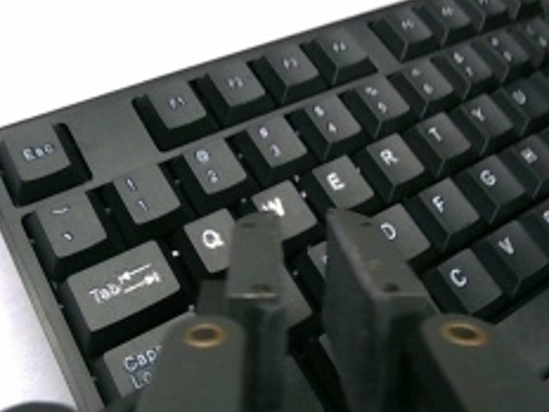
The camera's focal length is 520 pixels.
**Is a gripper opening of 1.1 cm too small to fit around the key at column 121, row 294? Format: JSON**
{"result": true}

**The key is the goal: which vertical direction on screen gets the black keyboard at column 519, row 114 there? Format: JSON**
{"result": "down"}

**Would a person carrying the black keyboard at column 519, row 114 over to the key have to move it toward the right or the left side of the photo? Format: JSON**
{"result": "left"}

